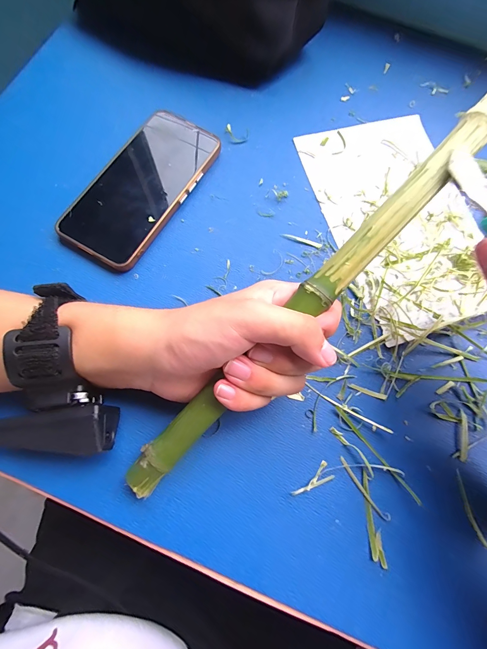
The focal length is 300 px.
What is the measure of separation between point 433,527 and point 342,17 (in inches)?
20.67

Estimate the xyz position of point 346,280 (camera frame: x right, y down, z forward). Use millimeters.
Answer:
(64, -27, 188)

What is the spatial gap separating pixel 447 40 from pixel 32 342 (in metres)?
0.55

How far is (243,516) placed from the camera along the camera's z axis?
0.22m

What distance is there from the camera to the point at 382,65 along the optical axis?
350 mm

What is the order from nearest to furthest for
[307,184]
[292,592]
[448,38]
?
1. [292,592]
2. [307,184]
3. [448,38]

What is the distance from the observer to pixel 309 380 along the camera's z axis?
24.3 cm

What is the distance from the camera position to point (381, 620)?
20.1 cm

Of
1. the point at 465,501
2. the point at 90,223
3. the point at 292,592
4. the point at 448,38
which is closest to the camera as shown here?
the point at 292,592

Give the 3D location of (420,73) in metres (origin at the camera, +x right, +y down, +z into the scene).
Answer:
(0.203, -0.289, 0.349)

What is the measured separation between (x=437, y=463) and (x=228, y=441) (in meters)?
0.16

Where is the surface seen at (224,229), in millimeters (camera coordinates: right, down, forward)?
(-17, -87, 280)

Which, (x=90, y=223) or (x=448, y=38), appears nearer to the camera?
(x=90, y=223)

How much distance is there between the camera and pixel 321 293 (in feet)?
0.62

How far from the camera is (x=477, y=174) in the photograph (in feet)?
0.59

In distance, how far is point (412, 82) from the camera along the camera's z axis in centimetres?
34.5

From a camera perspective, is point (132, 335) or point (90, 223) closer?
point (132, 335)

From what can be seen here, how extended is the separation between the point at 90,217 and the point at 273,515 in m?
0.28

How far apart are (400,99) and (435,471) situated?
377mm

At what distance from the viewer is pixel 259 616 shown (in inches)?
15.67

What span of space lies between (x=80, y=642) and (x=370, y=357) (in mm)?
368

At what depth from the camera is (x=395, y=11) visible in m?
0.36
